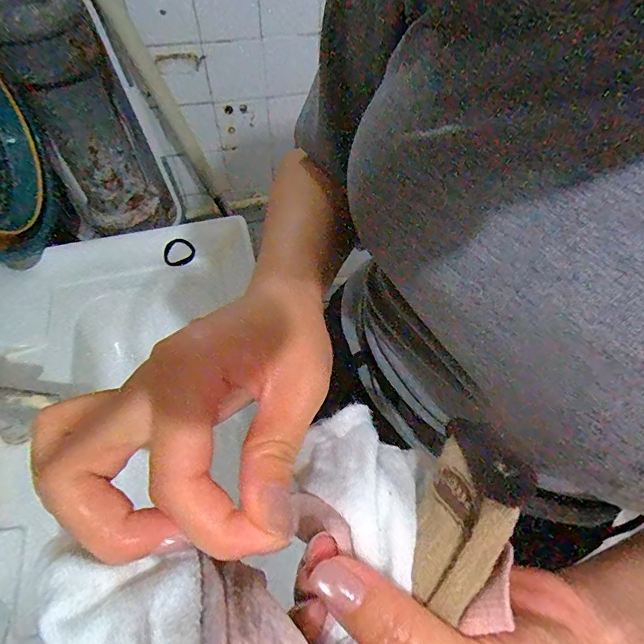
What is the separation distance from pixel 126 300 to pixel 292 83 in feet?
1.817

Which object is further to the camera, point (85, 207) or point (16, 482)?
point (85, 207)

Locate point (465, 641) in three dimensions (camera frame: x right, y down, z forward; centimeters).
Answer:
(4.3, 9.6, 12.5)

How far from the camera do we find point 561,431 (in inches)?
6.38

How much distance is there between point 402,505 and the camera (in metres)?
0.152

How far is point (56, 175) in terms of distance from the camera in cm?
65.9

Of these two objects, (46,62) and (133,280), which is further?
(133,280)

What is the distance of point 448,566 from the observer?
13.6 cm

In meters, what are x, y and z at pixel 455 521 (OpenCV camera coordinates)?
(0.047, 0.069, 0.144)

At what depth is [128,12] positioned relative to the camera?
25.73 inches

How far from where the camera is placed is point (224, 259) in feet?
2.264

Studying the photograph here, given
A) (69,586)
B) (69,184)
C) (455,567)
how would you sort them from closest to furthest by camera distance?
(69,586) → (455,567) → (69,184)

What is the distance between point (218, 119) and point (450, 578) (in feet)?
3.018

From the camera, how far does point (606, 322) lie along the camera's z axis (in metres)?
0.144

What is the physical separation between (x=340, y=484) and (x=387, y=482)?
0.018 metres

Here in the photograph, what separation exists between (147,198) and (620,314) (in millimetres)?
820

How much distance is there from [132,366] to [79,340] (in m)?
0.088

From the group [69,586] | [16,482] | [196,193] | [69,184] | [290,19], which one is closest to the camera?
[69,586]

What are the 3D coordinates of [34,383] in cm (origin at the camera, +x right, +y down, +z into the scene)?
(-39.9, 8.5, 57.4)

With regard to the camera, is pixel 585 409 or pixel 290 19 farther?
pixel 290 19

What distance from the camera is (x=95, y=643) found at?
0.344 ft

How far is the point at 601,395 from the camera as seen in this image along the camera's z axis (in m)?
0.148

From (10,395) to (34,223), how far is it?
355 mm
